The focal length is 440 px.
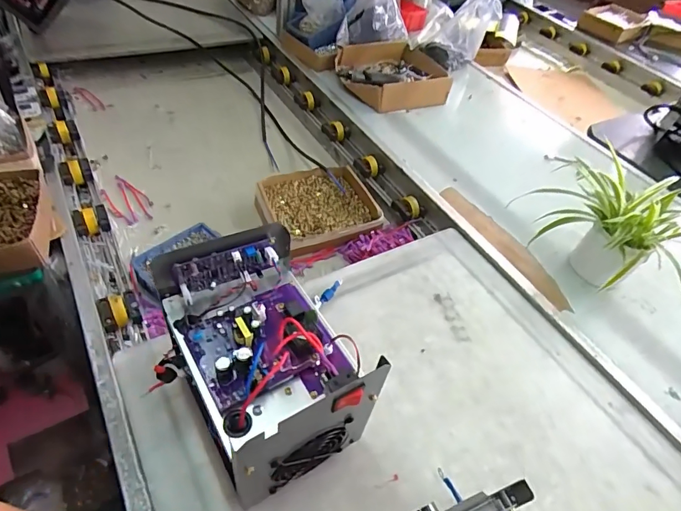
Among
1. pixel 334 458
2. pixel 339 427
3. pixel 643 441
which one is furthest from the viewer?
pixel 643 441

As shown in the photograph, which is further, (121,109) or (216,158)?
(121,109)

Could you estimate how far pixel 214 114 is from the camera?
3.806 feet

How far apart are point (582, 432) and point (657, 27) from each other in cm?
168.1

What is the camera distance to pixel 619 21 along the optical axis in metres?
1.617

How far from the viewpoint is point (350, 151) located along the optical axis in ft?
3.560

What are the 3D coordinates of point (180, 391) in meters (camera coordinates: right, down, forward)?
(-0.202, 0.170, 0.549)

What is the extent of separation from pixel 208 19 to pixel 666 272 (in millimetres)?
1639

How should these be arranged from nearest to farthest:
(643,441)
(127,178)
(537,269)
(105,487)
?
(643,441) < (537,269) < (127,178) < (105,487)

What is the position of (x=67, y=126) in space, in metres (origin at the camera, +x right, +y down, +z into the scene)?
(-0.611, -0.289, 0.974)

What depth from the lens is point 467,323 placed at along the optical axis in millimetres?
680

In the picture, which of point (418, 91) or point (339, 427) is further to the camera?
point (418, 91)

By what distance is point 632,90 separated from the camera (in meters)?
1.459

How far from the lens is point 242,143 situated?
1.103 m

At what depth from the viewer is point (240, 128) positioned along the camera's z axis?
1.152 meters

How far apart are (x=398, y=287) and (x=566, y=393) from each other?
280mm

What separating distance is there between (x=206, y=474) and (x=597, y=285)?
64.7cm

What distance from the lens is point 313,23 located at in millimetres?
1182

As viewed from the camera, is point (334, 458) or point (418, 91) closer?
point (334, 458)

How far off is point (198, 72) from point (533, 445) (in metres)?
1.326

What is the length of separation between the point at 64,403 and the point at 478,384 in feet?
2.779

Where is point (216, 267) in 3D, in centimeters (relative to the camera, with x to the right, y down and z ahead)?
(-13.6, 1.4, 47.9)

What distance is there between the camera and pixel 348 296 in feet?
2.243
